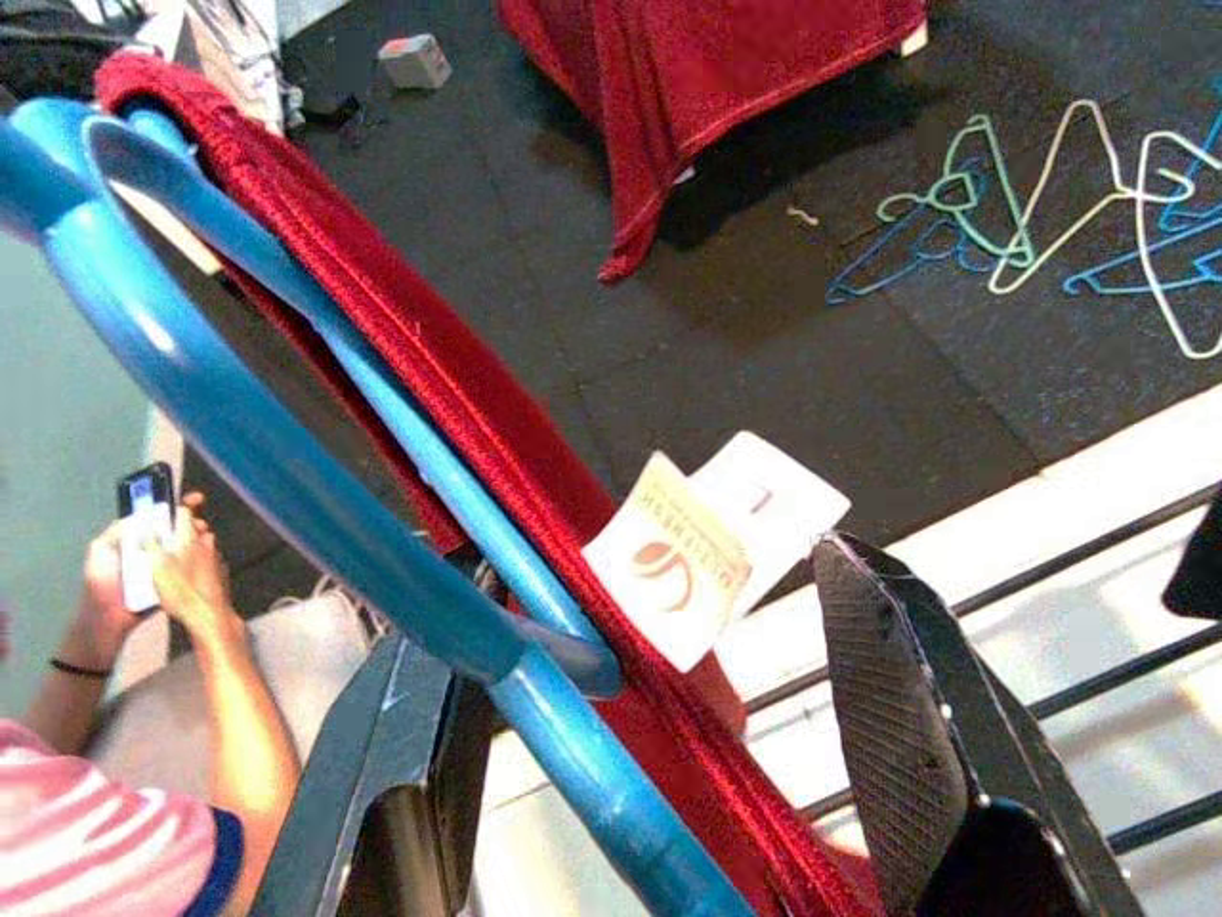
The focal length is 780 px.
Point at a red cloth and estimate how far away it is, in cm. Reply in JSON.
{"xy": [663, 71], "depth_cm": 107.5}
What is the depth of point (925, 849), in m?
0.071
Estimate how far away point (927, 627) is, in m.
0.083
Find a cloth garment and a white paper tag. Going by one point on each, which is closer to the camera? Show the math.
Cloth garment: pixel (90, 849), depth: about 45.2 cm
White paper tag: pixel (669, 558), depth: about 10.2 cm
Comparison: 10.2 < 45.2
Closer to the camera: white paper tag
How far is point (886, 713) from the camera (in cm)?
8.3
